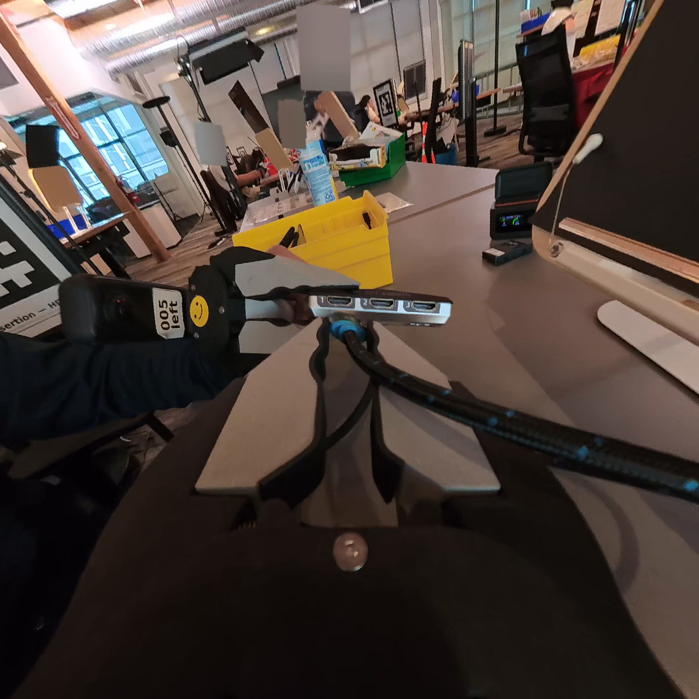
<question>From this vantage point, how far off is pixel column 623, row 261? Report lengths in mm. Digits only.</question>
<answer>199</answer>
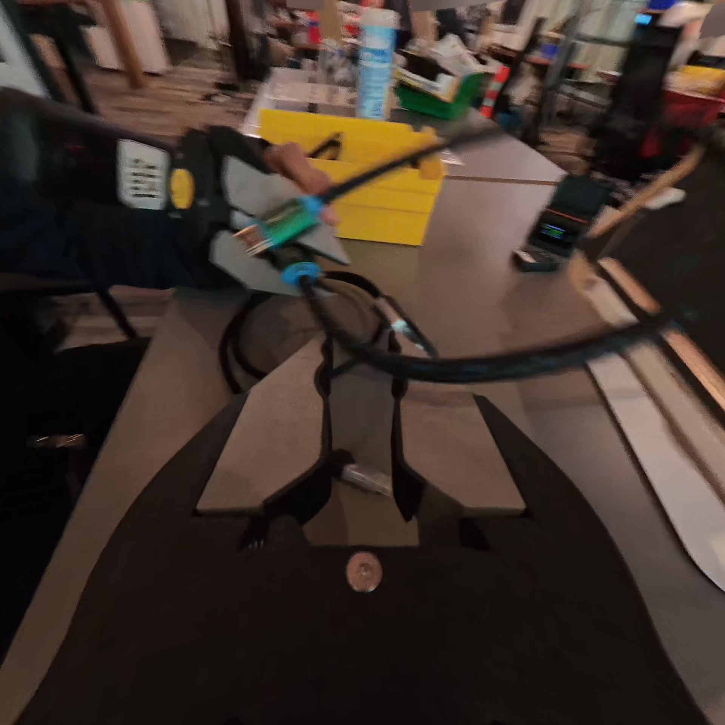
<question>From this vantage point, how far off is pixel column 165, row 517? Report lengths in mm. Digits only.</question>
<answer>61</answer>
